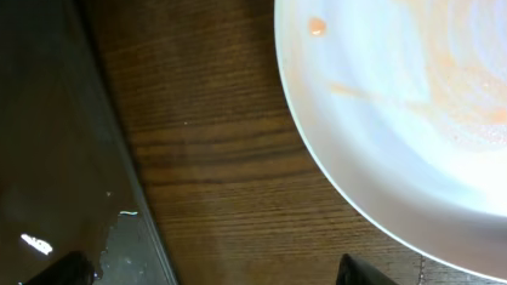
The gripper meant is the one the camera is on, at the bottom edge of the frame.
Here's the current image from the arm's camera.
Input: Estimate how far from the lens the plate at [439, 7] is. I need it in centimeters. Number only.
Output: 13.1
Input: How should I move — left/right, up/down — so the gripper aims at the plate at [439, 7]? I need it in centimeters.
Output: right by 7.6; up by 5.4
